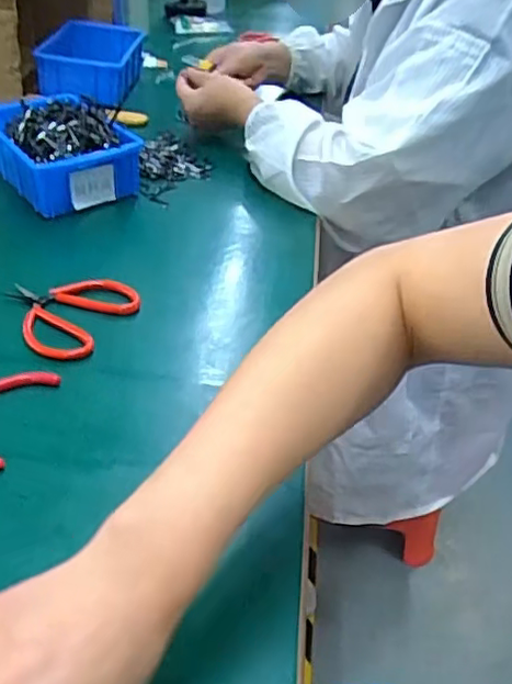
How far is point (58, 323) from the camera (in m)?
0.58
